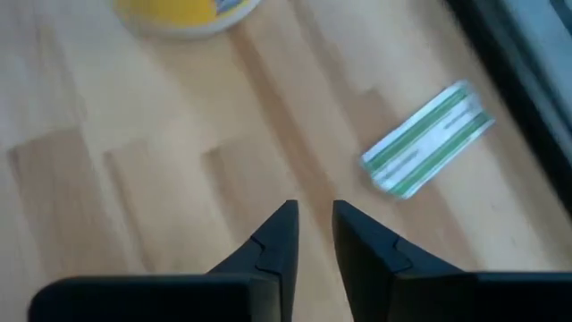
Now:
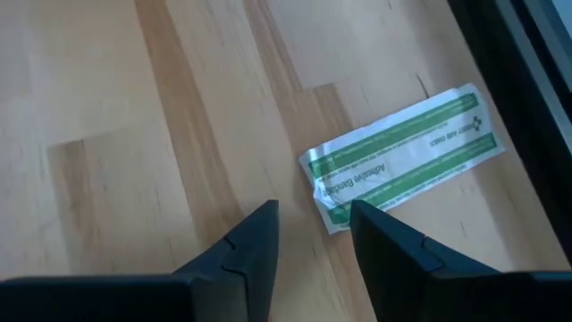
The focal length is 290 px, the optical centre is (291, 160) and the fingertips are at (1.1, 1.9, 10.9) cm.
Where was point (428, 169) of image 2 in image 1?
[447, 146]
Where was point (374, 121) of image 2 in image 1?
[407, 118]
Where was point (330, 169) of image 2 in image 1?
[384, 160]
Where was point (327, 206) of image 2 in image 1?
[388, 187]
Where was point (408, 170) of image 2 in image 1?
[434, 150]
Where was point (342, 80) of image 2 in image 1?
[381, 83]
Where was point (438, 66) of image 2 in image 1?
[445, 64]
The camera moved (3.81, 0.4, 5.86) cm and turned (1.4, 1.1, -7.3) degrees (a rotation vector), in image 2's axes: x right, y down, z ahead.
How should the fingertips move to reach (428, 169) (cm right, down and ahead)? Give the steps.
Match in image 1: (447, 146)
Lens distortion: small, but the parallax is too slight for a reliable depth
Depth by eye ≈ 11.7 cm
Right of the camera = (x - centre x) * depth / focal length = (428 - 291) * 11.7 / 290 = 5.5 cm
Down from the camera = (y - centre y) * depth / focal length = (169 - 160) * 11.7 / 290 = 0.4 cm
Offset = (right, down, depth) - fingertips = (5.5, 0.4, 11.7) - (1.1, 1.9, 10.9) = (4.4, -1.5, 0.8) cm
Would the fingertips close on that exact spot? maybe
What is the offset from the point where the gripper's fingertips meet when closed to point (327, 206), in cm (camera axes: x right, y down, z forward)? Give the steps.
Match in image 1: (388, 187)
Lens distortion: small
With the camera's turn undone = (388, 187) rotated by (-1.4, -1.1, 7.3) degrees = (378, 206)
Parallax in x = 378 - 327 = 51 px
Pixels from centre = 378 - 291 = 87 px
Depth = (focal length * move right - pixels from centre * move ahead) / parallax = (290 * 3.81 - 87 * 5.86) / 51 = (1104.9 - 509.82) / 51 = 595.08 / 51 = 11.7 cm
Right of the camera = (x - centre x) * depth / focal length = (327 - 291) * 11.7 / 290 = 1.5 cm
Down from the camera = (y - centre y) * depth / focal length = (206 - 160) * 11.7 / 290 = 1.9 cm
Offset = (right, down, depth) - fingertips = (1.5, 1.9, 11.7) - (1.1, 1.9, 10.9) = (0.4, 0.0, 0.8) cm
Would the fingertips close on that exact spot? maybe
